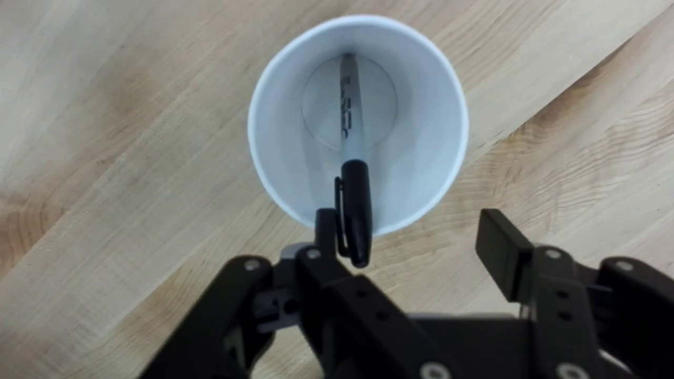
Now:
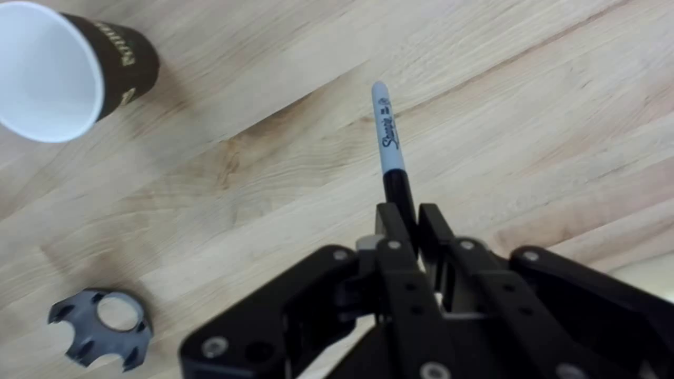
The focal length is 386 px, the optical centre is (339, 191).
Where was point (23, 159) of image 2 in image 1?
[225, 234]
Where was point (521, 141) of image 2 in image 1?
out of view
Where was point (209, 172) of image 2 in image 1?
[481, 190]
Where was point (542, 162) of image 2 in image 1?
out of view
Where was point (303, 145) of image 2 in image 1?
[616, 117]
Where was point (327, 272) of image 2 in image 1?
on the gripper
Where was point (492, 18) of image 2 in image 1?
out of view
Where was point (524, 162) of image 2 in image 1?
out of view
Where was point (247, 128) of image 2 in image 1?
[536, 113]
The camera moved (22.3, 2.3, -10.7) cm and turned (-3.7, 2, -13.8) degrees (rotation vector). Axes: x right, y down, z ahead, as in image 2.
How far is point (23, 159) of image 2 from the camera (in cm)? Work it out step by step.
Match in image 1: (225, 234)
Lens distortion: small
With the camera's turn undone = (225, 234) rotated by (3.7, -2, 13.8) degrees = (207, 179)
Parallax in x = 207 − 23 = 184 px
Pixels from centre = 207 − 339 = -132 px
Depth = (focal length × move right − pixels from centre × move ahead) / parallax = (386 × 22.3 − (-132) × (-10.7)) / 184 = (8607.8 − 1412.4) / 184 = 7195.4 / 184 = 39.1 cm
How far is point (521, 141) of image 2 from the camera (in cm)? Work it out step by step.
Match in image 1: out of view, so can't triangulate
Estimated depth ≈ 36.4 cm
